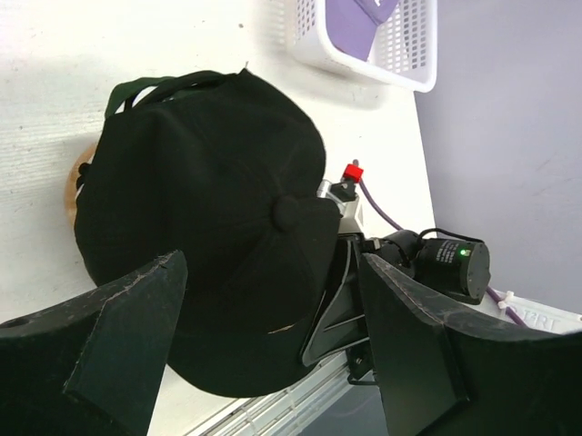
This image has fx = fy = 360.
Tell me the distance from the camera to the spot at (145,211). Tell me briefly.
Approximately 19.7 centimetres.
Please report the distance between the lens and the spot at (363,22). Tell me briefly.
54.0 centimetres from the camera.
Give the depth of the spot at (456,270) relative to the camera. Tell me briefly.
Around 35.2 centimetres.
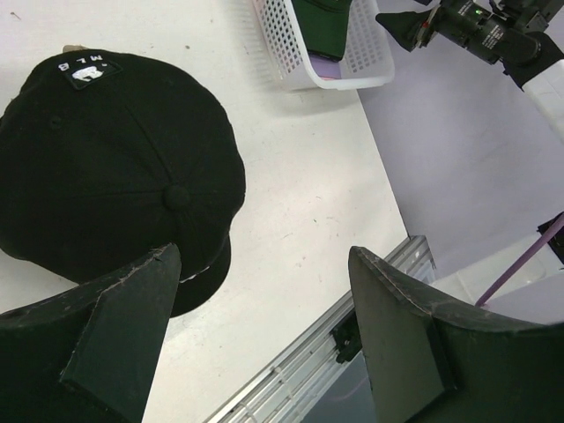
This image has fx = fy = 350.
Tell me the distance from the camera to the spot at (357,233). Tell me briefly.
Approximately 70.1 centimetres.
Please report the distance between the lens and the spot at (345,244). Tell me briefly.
67.4 centimetres from the camera.
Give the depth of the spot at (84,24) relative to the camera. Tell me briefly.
Around 42.1 centimetres.
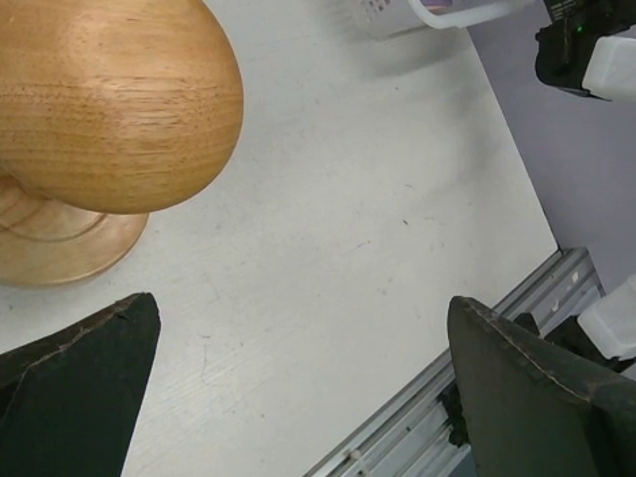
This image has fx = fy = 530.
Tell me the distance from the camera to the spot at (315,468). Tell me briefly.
Approximately 48.7 centimetres.
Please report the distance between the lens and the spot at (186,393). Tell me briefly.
43.1 centimetres from the camera.
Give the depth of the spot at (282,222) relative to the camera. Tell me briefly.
Around 51.6 centimetres.
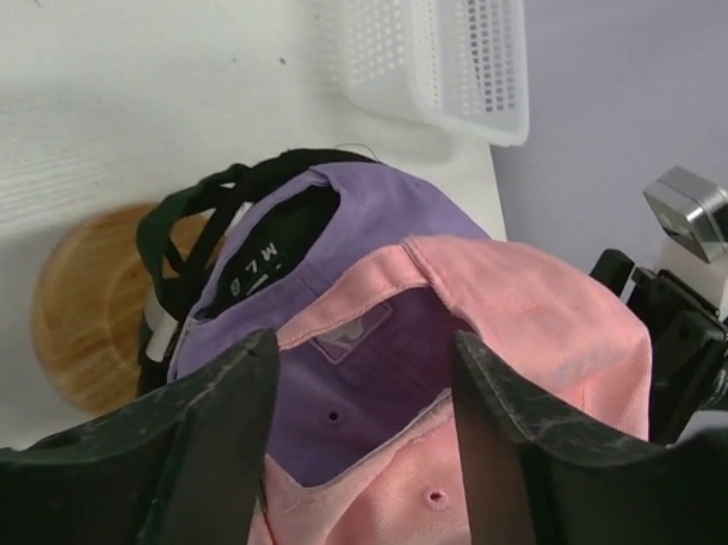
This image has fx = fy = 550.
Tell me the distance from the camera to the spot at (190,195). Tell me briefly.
Approximately 25.2 centimetres.
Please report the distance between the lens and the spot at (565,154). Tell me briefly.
81.6 centimetres from the camera.
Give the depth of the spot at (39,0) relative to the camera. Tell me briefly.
Around 34.7 centimetres.
